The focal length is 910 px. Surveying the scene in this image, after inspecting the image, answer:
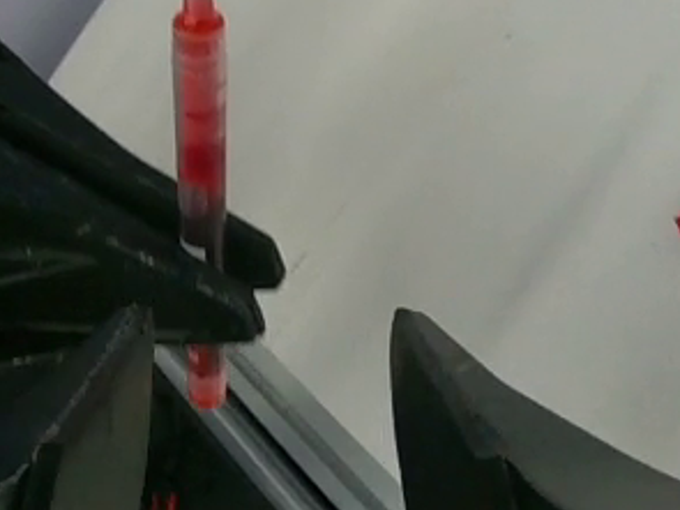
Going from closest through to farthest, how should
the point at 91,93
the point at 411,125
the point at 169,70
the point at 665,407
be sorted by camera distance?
the point at 665,407, the point at 411,125, the point at 169,70, the point at 91,93

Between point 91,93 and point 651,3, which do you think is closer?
point 651,3

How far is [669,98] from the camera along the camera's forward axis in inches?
15.50

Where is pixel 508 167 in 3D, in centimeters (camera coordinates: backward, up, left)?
(-42.4, 4.1, -7.7)

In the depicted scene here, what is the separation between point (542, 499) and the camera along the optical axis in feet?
0.247

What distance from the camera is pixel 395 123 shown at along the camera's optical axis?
465 mm

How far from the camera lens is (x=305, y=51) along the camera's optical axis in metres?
0.514

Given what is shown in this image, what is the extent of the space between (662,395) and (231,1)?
34.9 centimetres

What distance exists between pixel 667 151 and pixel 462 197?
94mm

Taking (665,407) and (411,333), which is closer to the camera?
(411,333)

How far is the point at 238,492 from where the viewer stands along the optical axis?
442 millimetres

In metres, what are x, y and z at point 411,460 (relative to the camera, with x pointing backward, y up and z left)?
(-0.126, -0.028, -0.010)

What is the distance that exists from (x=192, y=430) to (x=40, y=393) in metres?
0.372

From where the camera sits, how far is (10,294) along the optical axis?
0.652 feet

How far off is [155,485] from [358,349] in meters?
0.125

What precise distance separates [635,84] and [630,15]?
1.40 inches

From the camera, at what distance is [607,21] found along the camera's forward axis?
1.374 ft

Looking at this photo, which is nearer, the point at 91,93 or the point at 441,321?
the point at 441,321

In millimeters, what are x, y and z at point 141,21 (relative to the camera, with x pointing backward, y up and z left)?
(-599, 158, 135)

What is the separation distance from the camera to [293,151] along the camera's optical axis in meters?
0.497

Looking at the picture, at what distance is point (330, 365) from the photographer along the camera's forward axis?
44.5 cm

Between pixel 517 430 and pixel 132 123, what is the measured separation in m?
0.514

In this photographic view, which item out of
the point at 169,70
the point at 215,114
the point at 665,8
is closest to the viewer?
the point at 215,114
